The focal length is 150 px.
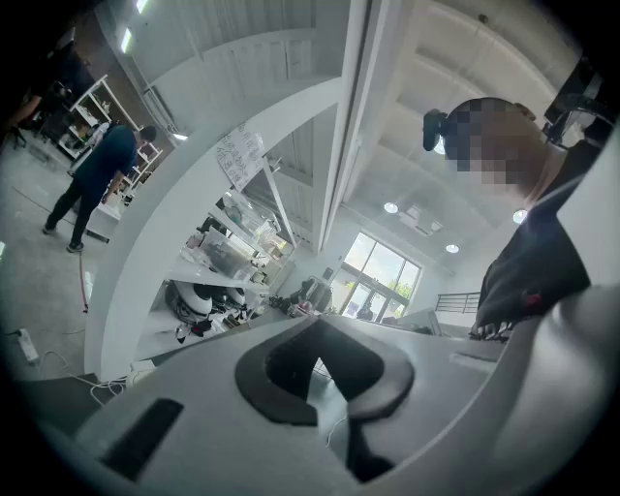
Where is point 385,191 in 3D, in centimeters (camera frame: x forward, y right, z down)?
(457.4, 247.1, -188.9)

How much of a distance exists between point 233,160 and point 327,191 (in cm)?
186.4

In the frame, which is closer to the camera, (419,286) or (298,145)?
(298,145)

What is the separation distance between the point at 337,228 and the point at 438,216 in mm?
3719

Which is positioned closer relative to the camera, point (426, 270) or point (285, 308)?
point (285, 308)

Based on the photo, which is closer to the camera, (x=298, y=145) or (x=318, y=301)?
(x=298, y=145)

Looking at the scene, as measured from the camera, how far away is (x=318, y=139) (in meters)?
1.375

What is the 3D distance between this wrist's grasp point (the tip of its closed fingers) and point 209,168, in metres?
0.641

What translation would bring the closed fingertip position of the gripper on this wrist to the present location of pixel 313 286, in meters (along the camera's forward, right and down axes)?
(4.247, 0.005, 1.163)

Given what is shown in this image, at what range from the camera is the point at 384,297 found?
5.351 meters

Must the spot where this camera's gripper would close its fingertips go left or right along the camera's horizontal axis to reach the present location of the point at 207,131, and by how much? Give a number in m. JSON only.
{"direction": "left", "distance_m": 0.428}

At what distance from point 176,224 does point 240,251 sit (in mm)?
988

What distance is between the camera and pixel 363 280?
17.850ft

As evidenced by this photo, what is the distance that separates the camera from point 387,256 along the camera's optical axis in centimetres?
576.4

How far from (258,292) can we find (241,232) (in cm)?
109.8

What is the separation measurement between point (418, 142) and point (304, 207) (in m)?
3.410

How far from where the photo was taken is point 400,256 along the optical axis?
226.21 inches

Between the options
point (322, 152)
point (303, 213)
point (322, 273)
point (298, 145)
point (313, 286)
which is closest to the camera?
point (322, 152)

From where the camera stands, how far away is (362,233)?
19.317ft

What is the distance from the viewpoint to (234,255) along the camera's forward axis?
134.2 centimetres

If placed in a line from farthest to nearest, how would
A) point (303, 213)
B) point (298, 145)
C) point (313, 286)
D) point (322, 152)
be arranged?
point (313, 286)
point (303, 213)
point (298, 145)
point (322, 152)

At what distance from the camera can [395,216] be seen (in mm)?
5097

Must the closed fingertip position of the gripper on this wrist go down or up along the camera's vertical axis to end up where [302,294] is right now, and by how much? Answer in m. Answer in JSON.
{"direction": "down", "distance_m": 1.359}

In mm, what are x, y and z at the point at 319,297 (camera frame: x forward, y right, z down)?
(4213, 185, 1536)

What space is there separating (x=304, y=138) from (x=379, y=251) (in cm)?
524.1

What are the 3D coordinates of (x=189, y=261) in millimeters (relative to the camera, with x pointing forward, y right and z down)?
(864, -881, 106)

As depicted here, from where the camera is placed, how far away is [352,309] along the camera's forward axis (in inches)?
202.83
